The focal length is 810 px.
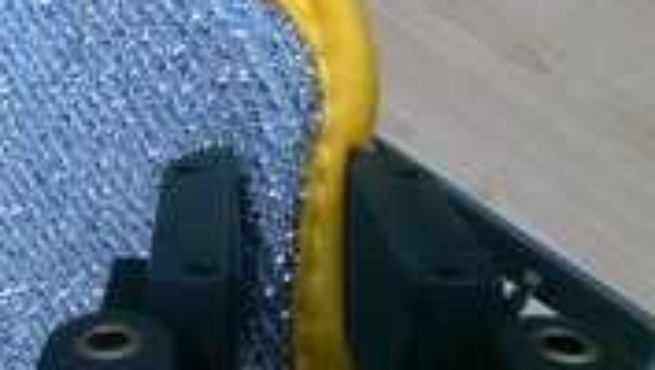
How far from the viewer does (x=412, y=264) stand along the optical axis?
0.076 meters

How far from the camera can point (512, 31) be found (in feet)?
0.981

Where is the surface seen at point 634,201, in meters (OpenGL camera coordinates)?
(0.093, -0.005, -0.260)

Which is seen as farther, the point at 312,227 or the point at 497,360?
the point at 312,227

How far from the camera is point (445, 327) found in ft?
0.243

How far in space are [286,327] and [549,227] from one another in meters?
0.168

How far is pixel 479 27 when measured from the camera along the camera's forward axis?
0.979 feet

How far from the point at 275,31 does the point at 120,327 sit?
0.046 meters

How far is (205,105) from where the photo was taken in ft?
0.332

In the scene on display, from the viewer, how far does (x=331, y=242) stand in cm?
9.9

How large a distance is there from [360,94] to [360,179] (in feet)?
0.043

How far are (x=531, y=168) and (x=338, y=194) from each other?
0.175 m

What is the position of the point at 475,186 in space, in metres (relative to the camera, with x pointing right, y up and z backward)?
(0.045, -0.001, -0.256)

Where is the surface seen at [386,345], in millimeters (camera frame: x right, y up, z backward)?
(6, -16, -81)

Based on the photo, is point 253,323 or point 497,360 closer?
point 497,360

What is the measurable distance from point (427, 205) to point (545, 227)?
171 millimetres

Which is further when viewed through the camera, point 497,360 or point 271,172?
point 271,172

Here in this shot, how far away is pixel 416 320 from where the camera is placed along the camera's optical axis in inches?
2.90

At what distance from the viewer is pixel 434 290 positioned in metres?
0.073

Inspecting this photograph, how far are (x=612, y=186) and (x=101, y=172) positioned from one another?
195 millimetres

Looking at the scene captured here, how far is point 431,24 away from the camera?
0.974 ft
